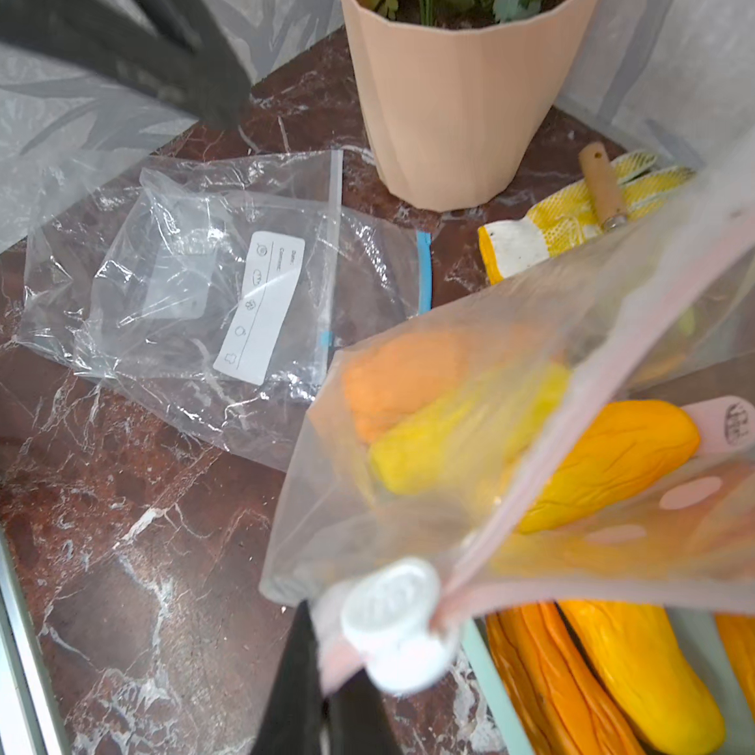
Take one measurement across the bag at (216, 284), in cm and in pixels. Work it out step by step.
Physical size ≈ 34.5 cm
Edge pixels: (122, 391), (335, 151)
Apparent size = √((335 − 122)² + (391 − 151)²) = 321 px
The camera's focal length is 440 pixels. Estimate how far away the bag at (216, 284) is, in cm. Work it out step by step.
Distance from the camera = focal length × physical size / apparent size = 440 × 34.5 / 321 = 47.3 cm
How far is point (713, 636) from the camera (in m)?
0.285
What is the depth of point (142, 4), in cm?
9.2
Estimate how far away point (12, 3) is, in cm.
6.7
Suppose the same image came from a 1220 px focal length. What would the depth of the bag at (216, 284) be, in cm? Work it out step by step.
Distance from the camera = focal length × physical size / apparent size = 1220 × 34.5 / 321 = 131.1 cm
